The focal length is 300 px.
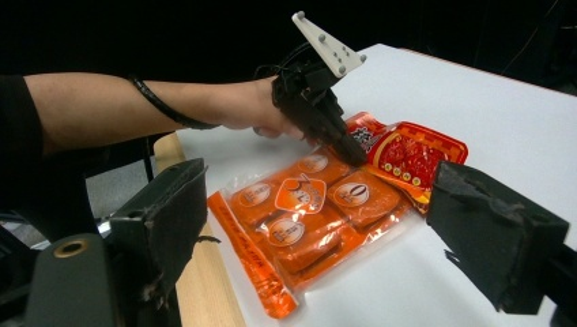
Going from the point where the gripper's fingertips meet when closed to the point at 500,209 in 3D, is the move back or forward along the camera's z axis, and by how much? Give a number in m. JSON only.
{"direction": "back", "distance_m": 0.046}

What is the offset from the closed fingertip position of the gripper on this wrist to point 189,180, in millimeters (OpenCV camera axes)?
(-36, -2, -31)

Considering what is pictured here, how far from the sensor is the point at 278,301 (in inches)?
9.27

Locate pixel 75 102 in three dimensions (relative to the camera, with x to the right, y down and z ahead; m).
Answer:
(-0.246, -0.070, 0.340)

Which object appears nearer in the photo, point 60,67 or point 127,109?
point 127,109

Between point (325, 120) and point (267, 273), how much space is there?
17.2 centimetres

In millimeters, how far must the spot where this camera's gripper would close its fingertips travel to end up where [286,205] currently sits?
200

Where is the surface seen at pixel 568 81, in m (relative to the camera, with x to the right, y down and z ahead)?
(1.366, -0.399, 1.435)

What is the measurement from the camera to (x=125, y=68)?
41.82 inches

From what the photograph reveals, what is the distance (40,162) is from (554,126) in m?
0.63

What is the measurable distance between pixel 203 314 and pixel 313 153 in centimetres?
21.5

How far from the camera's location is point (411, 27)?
4.818 feet

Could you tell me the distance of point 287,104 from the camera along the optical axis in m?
0.32

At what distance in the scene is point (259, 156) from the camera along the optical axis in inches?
16.77

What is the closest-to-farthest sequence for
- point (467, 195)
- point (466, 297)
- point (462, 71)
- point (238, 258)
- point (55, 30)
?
point (467, 195) < point (466, 297) < point (238, 258) < point (462, 71) < point (55, 30)

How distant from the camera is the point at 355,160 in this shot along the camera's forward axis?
0.34 meters

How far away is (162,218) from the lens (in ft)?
0.22

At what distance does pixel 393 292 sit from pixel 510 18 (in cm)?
150.2

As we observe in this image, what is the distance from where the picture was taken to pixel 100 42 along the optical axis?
1000mm

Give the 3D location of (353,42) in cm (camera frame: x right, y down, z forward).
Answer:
(31.6, -58.0, 142.7)

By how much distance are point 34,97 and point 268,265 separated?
32.4cm

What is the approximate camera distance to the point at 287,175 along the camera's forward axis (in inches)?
13.66

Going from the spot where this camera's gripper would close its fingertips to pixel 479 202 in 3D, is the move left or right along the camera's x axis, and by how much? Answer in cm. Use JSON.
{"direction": "right", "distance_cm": 3.8}

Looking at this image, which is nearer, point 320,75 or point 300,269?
point 300,269

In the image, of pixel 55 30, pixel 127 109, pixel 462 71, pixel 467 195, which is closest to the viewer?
pixel 467 195

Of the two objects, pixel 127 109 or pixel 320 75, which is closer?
pixel 320 75

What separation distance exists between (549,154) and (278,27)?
3.598ft
